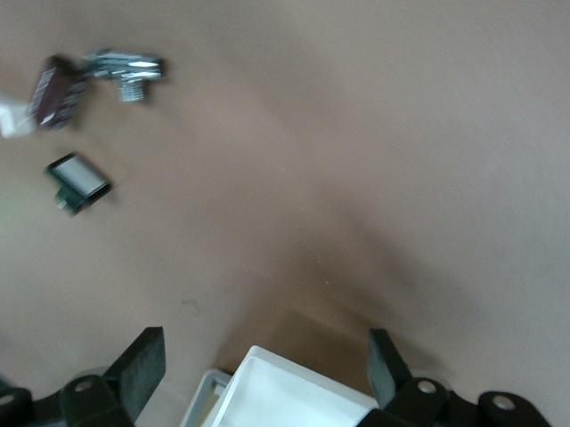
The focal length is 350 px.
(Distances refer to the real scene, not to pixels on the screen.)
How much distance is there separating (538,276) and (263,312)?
0.271 m

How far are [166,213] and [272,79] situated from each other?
0.586 feet

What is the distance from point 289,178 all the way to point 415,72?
0.419 ft

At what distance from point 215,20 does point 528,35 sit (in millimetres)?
212

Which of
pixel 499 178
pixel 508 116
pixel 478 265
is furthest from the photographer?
pixel 478 265

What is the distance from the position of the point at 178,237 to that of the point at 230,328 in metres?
0.135

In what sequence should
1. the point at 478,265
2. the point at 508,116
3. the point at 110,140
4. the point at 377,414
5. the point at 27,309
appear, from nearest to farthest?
the point at 377,414, the point at 508,116, the point at 478,265, the point at 110,140, the point at 27,309

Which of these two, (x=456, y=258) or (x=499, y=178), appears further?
(x=456, y=258)

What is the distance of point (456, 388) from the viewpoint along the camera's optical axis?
383mm

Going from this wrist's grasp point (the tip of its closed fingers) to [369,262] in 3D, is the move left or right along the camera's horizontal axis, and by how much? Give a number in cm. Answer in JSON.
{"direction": "right", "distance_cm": 8.8}

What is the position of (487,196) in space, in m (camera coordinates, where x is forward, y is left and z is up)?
(0.272, -0.158, 0.017)

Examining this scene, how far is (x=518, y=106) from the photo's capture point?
23.7 centimetres

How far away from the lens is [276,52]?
0.257m

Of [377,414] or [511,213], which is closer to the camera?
[377,414]

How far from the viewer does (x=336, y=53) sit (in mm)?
248

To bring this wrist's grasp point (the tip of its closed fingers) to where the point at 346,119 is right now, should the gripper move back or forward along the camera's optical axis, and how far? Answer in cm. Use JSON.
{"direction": "forward", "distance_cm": 10.4}

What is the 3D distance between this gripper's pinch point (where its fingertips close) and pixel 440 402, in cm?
8.7

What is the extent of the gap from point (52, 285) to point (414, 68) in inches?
19.93

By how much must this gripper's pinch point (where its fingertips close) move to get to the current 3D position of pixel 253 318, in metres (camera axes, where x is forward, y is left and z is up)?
(0.240, 0.030, -0.056)

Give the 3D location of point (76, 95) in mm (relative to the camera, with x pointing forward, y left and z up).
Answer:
(298, 185, 106)

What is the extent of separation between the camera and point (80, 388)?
0.103 m

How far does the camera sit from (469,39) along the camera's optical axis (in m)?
0.225

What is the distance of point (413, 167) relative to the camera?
10.81 inches

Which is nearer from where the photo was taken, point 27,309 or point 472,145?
point 472,145

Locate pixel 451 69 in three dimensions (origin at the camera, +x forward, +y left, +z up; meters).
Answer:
(0.236, -0.113, 0.102)

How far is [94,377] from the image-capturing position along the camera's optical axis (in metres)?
0.110

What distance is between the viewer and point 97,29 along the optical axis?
27.9 cm
